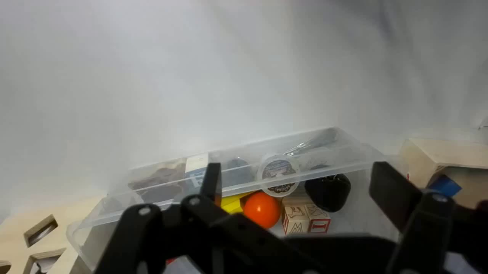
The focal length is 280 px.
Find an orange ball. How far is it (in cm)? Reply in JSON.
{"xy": [261, 210], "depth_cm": 37.5}
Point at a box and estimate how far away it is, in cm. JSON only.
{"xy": [457, 150], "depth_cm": 36.9}
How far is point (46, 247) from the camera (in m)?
0.333
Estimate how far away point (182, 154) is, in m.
0.368
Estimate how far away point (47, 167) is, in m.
0.361
